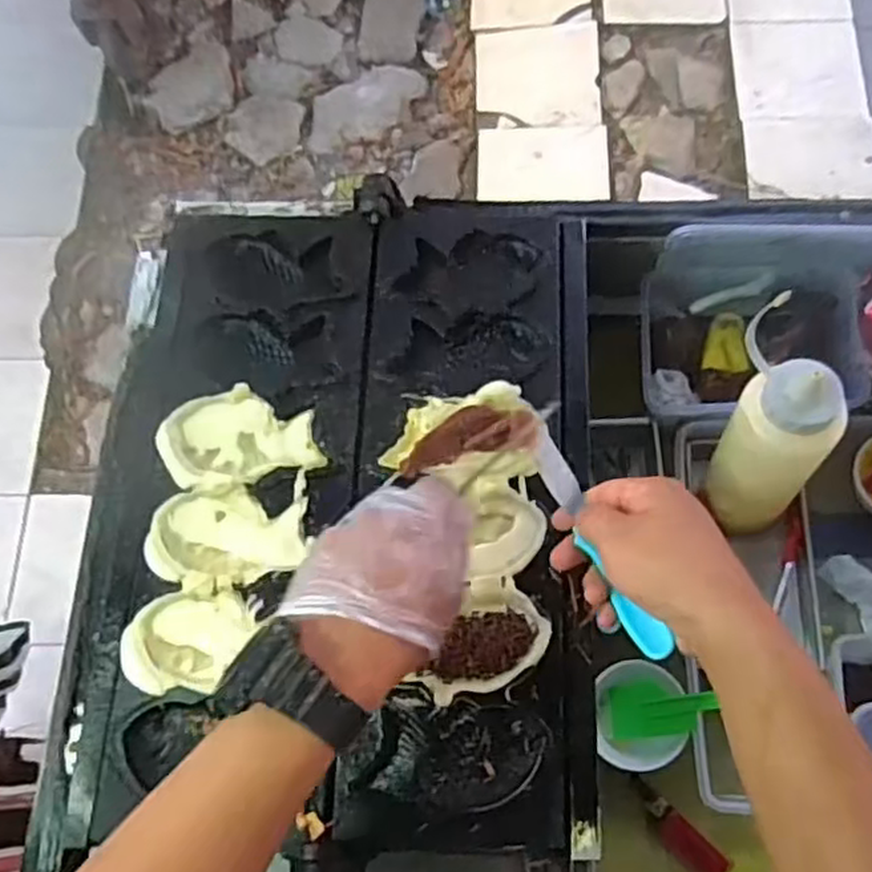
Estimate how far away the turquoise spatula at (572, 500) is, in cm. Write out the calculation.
Edges: (536, 441), (668, 659)
Real size ≈ 16.5 cm
Size in pixels = √((668 - 536)² + (659 - 441)²) = 255 px
Focal length ≈ 790 px
Depth = focal length · real size / size in pixels = 790 · 16.5 / 255 = 51.1 cm
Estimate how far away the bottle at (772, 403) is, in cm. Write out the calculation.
Edges: (791, 291), (726, 531)
Real size ≈ 20.7 cm
Size in pixels = √((791 - 726)² + (531 - 291)²) = 249 px
Depth = focal length · real size / size in pixels = 790 · 20.7 / 249 = 65.7 cm
